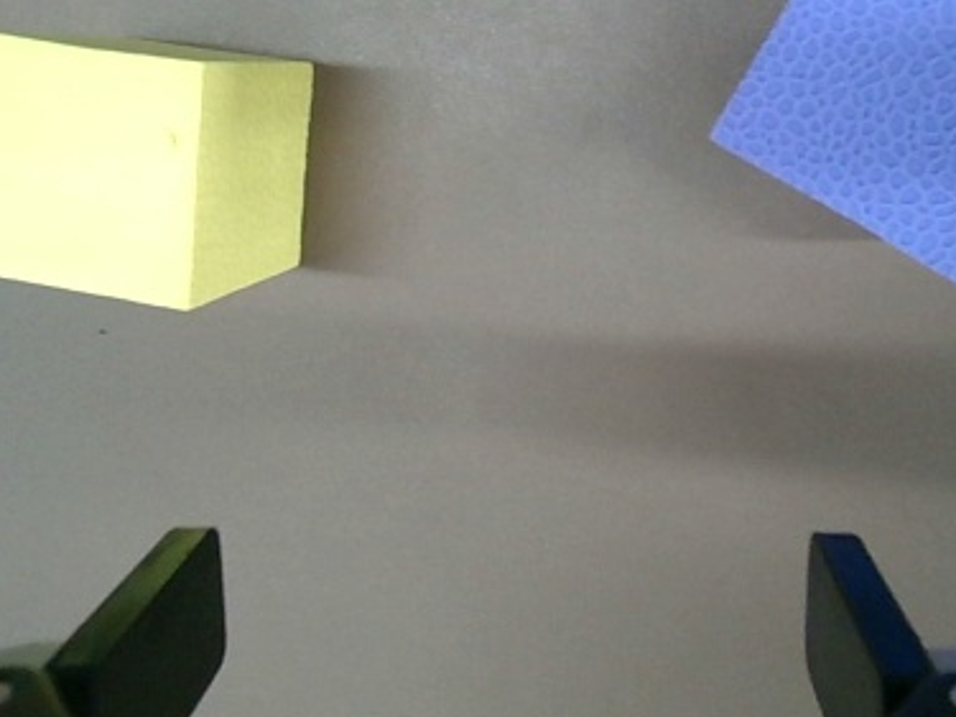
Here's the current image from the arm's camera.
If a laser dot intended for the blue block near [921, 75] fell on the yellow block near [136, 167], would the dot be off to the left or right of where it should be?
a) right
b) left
b
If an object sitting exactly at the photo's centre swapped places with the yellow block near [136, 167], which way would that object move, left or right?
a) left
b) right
a
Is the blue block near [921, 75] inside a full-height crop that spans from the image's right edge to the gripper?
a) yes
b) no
a
